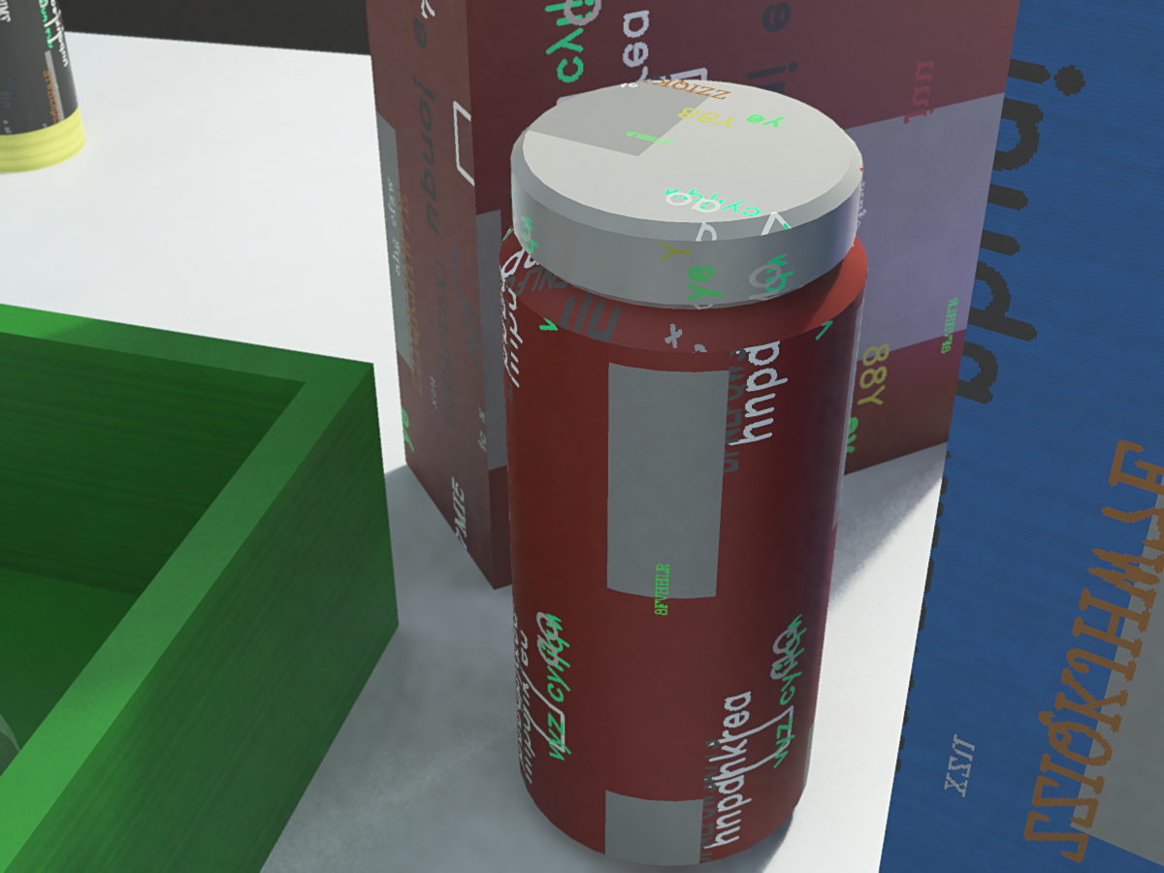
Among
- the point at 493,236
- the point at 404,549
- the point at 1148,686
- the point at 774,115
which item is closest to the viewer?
the point at 1148,686

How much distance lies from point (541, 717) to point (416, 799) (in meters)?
0.045

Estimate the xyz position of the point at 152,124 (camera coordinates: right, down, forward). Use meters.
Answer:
(-0.166, -0.121, 0.611)

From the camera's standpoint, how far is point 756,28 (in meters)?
0.335

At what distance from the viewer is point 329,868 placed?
320 mm

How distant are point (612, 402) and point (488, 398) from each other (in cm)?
10.7

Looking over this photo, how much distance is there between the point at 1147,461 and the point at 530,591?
0.121 metres

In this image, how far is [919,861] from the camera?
0.889ft

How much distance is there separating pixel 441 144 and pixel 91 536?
0.129 m

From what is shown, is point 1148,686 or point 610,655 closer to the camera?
point 1148,686

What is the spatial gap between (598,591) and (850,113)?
0.470 feet

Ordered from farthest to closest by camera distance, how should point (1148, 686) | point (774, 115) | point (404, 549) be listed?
point (404, 549) > point (774, 115) > point (1148, 686)

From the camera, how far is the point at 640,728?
29.1cm

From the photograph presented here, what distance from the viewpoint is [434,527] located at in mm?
409

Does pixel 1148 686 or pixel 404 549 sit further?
pixel 404 549

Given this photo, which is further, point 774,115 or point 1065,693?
point 774,115

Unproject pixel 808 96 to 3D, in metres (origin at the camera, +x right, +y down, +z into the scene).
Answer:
(0.050, -0.076, 0.351)

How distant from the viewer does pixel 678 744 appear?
0.959 ft

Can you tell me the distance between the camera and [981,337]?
21.2cm

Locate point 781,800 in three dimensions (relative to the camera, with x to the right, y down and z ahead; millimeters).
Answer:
(40, 73, 316)

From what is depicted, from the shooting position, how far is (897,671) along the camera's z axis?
365 mm

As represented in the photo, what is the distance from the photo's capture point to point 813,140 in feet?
0.844

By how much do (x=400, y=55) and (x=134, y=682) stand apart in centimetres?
15.4
